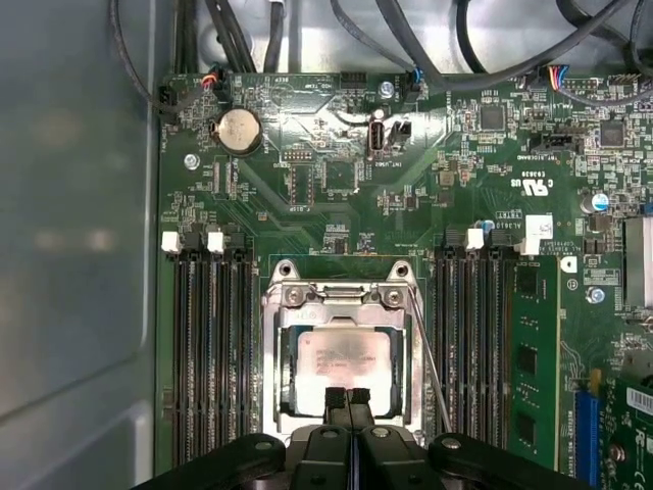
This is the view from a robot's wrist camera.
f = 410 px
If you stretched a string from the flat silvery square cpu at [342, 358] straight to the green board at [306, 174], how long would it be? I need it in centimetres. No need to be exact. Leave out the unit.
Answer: 9
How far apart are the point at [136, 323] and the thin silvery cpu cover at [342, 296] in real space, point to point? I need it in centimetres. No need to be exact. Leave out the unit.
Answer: 9
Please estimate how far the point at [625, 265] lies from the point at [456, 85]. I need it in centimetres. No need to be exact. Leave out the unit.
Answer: 12
